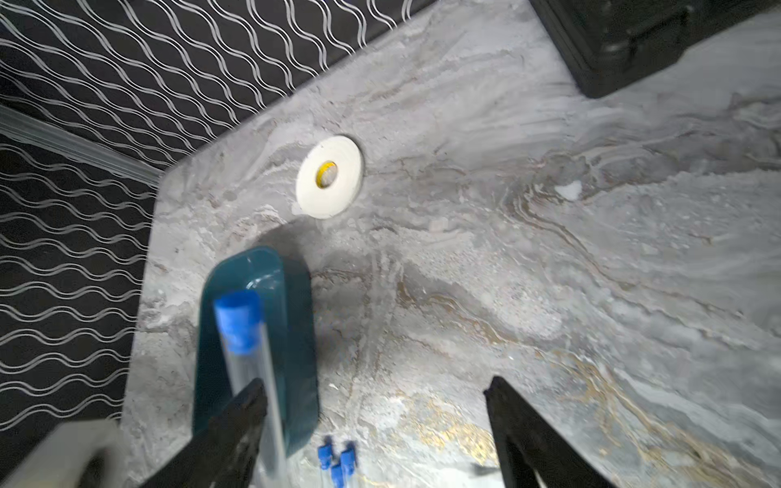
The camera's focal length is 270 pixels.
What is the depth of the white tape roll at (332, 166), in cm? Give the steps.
True size ≈ 12.1 cm
Opposite edges: (314, 217), (346, 137)
Size in pixels = √((346 - 314)² + (217 - 137)²) = 86 px
Depth = focal length · true size / size in pixels = 270 · 12.1 / 86 = 38.0 cm
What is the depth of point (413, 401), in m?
0.289
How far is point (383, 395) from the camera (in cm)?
30.6
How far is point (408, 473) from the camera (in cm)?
27.6
